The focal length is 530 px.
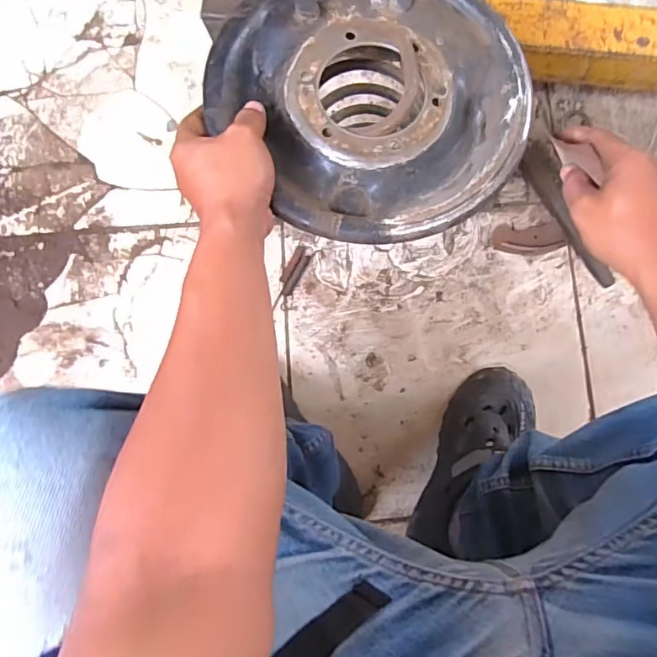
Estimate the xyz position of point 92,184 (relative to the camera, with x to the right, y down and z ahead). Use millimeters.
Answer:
(-319, -206, 754)

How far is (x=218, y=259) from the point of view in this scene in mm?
349

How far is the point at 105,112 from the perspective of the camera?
0.749 meters

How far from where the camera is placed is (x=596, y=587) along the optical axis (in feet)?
1.168

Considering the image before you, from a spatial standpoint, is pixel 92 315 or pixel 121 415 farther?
pixel 92 315

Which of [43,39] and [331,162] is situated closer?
[331,162]

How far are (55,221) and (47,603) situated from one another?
23.62 inches

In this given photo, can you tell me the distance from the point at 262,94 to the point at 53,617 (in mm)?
380

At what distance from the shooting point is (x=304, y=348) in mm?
723

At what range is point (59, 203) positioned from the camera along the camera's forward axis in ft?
2.489

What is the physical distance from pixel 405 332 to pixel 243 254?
0.402m

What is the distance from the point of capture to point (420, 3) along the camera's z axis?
43.1cm

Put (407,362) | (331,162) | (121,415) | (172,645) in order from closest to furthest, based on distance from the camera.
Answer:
(172,645) → (121,415) → (331,162) → (407,362)

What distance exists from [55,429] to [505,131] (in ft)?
1.223

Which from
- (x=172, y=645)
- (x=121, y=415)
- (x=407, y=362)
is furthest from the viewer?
(x=407, y=362)

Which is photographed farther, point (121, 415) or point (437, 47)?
point (437, 47)

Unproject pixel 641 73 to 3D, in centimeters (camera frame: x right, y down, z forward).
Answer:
(38.6, -31.5, 56.8)

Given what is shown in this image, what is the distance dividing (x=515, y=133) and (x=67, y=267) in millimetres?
614

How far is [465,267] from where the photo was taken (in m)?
0.715

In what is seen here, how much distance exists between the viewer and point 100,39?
2.470 feet

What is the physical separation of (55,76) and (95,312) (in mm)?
343

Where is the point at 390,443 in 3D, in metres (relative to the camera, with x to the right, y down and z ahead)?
(0.087, 0.144, 0.713)

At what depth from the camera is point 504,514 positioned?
0.521m
